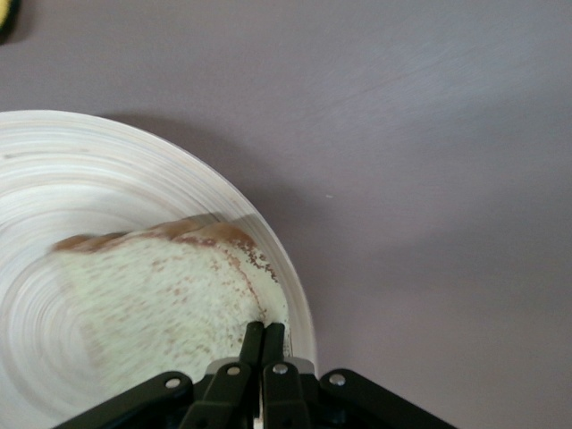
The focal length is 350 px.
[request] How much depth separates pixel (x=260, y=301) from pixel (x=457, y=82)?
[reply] Roughly 5.1 centimetres farther from the camera.
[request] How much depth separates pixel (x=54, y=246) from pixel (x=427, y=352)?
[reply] Roughly 4.2 centimetres farther from the camera.
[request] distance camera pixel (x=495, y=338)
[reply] About 23.7 centimetres from the camera.
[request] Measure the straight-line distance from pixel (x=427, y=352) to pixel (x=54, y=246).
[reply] Roughly 24.8 centimetres in a straight line.
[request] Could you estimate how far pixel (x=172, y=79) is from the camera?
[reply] Roughly 21.1 centimetres from the viewpoint.
